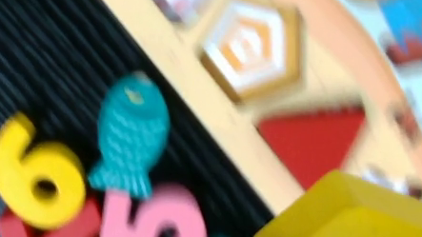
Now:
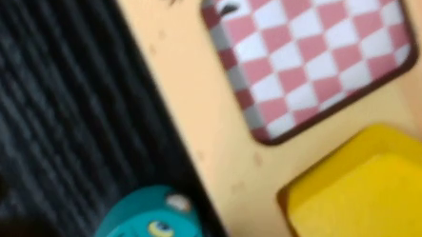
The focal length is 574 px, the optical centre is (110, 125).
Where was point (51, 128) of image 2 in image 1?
[58, 57]
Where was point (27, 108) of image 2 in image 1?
[40, 49]
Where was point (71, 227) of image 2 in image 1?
[88, 121]
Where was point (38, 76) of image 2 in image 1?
[41, 26]
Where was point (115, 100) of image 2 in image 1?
[91, 28]
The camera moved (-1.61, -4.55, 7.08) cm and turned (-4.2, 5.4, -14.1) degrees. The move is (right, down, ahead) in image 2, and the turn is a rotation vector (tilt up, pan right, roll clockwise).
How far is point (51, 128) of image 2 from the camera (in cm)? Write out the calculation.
In image 1: (58, 57)
Lens distortion: small
Without the rotation = (58, 57) rotated by (4.2, -5.4, 14.1) degrees = (26, -4)
Parallax in y = -4 - 128 = -132 px
Pixels from centre = -4 - 125 = -129 px
Depth = (focal length * move down - pixels from centre * move ahead) / parallax = (574 * (-4.55) - (-129) * 7.08) / (-132) = (-2611.7 - (-913.32)) / (-132) = -1698.38 / (-132) = 12.9 cm
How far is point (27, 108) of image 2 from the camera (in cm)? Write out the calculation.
In image 1: (40, 49)
Lens distortion: small
Without the rotation = (40, 49) rotated by (4.2, -5.4, 14.1) degrees = (10, -17)
Parallax in y = -17 - 108 = -125 px
Pixels from centre = -17 - 125 = -142 px
Depth = (focal length * move down - pixels from centre * move ahead) / parallax = (574 * (-4.55) - (-142) * 7.08) / (-125) = (-2611.7 - (-1005.36)) / (-125) = -1606.34 / (-125) = 12.9 cm
